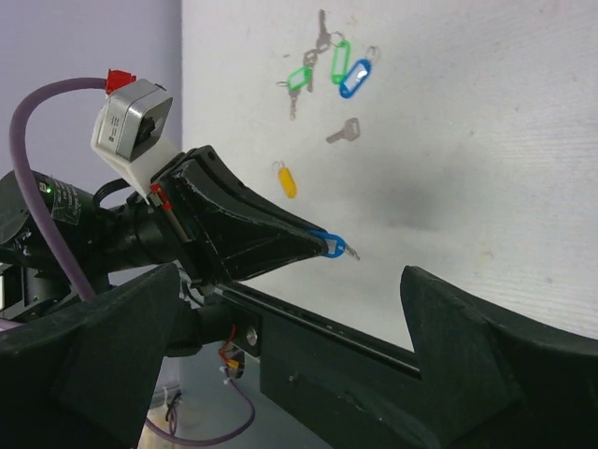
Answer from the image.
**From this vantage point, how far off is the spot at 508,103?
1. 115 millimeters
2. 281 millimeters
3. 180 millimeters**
2

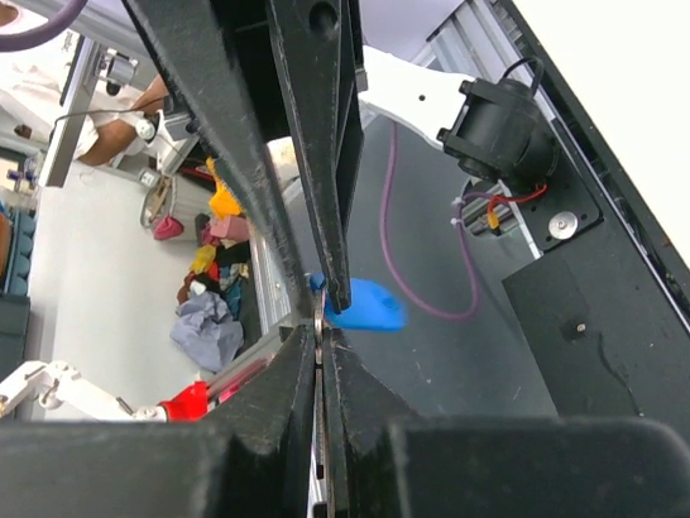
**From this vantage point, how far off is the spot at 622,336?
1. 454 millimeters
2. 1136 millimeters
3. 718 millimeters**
1

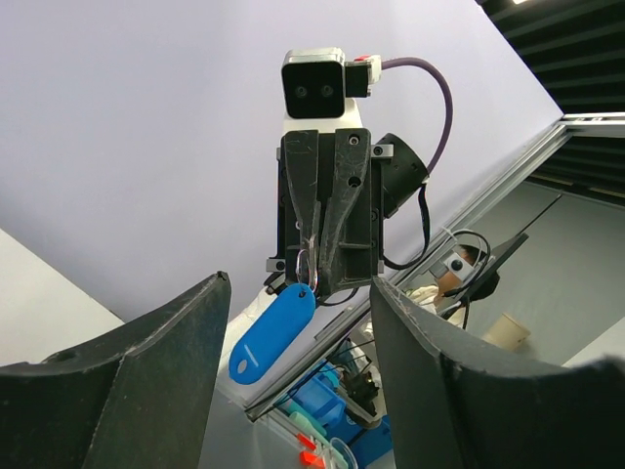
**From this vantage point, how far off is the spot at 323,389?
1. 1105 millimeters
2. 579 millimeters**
1

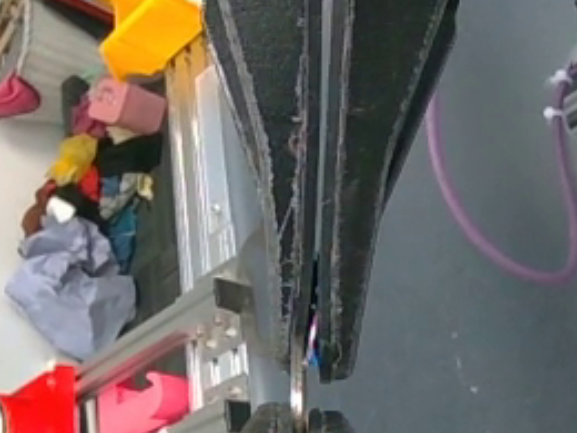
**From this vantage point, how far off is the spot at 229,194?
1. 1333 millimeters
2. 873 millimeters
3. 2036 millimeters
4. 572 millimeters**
2

